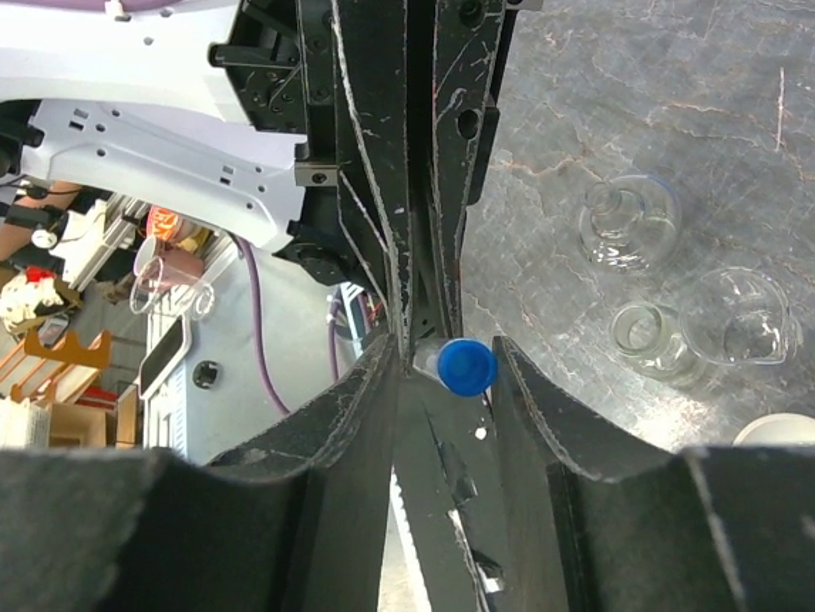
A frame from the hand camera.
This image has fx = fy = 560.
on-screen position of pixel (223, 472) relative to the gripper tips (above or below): below
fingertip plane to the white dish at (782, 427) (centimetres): 5.4
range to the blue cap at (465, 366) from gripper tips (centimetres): 2.3
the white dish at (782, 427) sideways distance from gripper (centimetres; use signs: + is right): +19.1
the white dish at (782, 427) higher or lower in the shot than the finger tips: lower
